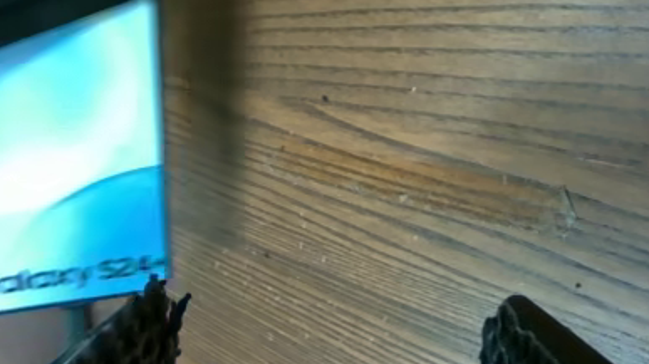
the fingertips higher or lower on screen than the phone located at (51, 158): Lower.
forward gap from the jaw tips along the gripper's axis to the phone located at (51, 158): 100 mm.
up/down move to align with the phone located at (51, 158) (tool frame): Down by 22 mm.
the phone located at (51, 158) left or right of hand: Left.
